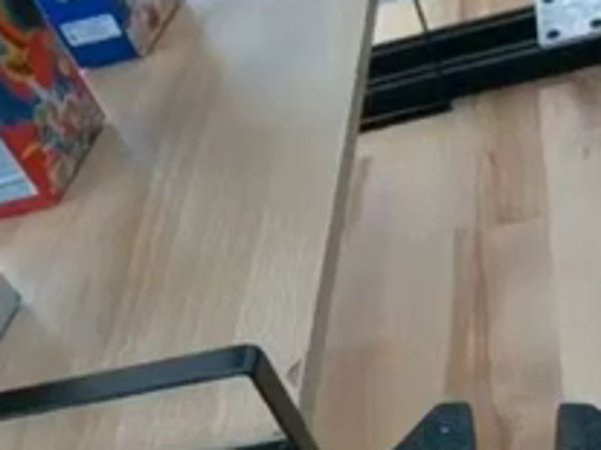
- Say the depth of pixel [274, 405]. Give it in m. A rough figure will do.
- About 0.26 metres
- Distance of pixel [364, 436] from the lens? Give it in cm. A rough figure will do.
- About 46 centimetres
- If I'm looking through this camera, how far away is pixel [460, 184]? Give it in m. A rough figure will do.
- About 0.58 metres
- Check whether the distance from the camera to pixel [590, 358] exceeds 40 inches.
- No
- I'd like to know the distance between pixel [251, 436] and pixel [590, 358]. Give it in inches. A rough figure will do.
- About 9 inches
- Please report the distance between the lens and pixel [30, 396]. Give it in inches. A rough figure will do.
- About 11 inches
